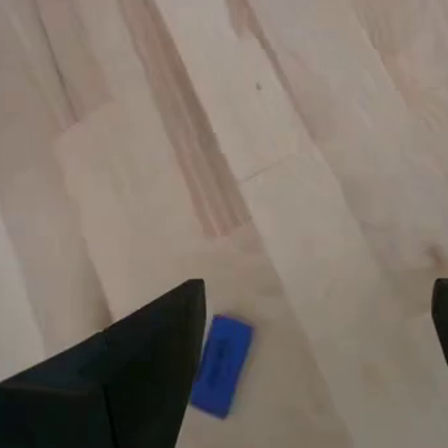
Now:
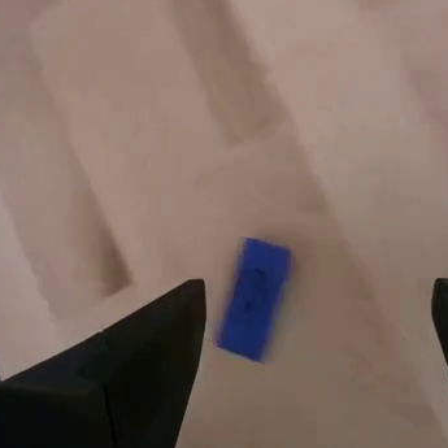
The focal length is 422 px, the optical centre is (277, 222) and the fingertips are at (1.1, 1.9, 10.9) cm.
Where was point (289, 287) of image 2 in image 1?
[251, 357]
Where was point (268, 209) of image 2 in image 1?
[234, 292]
